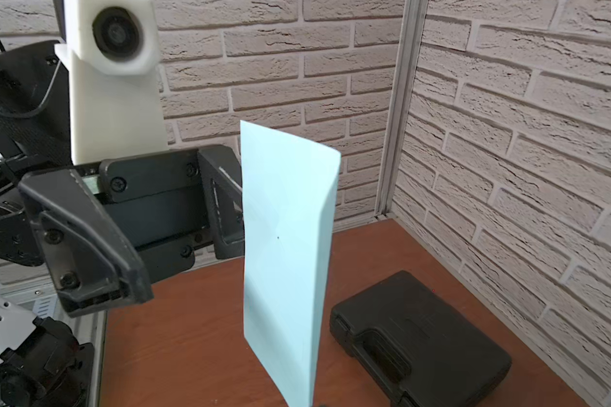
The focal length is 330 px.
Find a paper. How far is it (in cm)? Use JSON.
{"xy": [288, 166], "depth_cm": 9.4}
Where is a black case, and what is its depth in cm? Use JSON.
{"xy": [428, 355], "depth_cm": 49.5}
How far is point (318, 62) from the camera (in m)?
0.69
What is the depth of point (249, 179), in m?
0.12
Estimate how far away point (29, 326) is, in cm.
43.1
